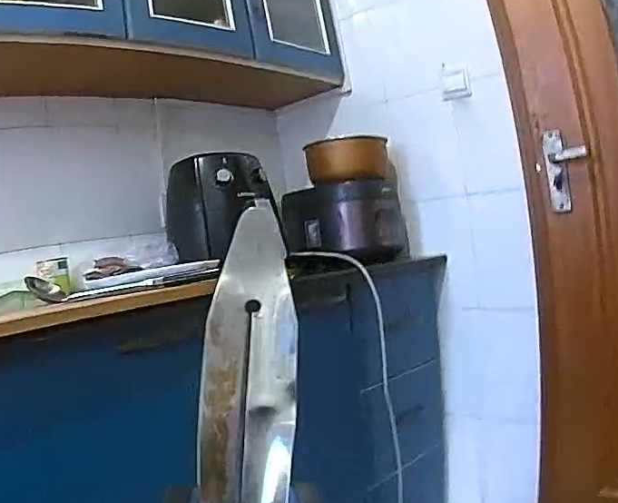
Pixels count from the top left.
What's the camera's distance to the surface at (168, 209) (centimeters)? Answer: about 127.1cm
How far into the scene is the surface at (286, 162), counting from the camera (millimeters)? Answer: about 1813mm
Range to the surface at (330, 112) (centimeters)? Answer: about 168.0cm
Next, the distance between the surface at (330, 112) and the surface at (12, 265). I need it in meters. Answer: about 1.020m
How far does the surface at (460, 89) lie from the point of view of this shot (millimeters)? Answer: about 1401mm
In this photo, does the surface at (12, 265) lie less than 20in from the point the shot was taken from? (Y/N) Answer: N
